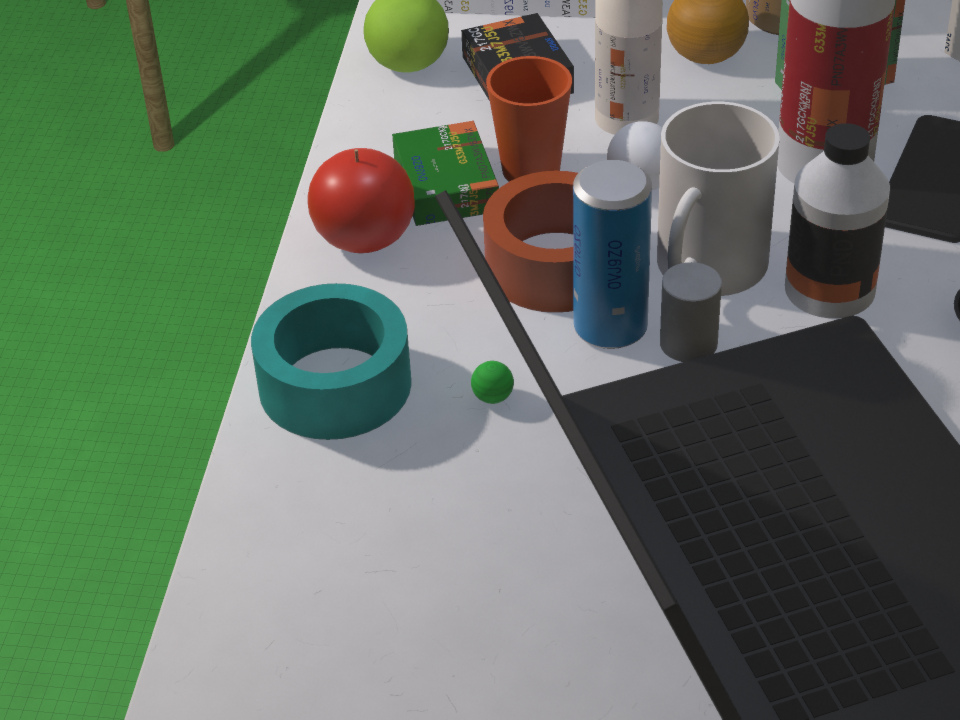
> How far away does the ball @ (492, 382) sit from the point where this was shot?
approx. 4.3 feet
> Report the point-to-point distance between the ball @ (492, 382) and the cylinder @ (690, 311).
approx. 0.5 feet
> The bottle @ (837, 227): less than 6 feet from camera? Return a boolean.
true
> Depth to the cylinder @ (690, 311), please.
approx. 4.3 feet
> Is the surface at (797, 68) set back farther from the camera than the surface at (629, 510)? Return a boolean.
true
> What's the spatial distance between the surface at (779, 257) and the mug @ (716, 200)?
approx. 0.4 feet
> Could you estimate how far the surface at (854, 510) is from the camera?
approx. 4.1 feet
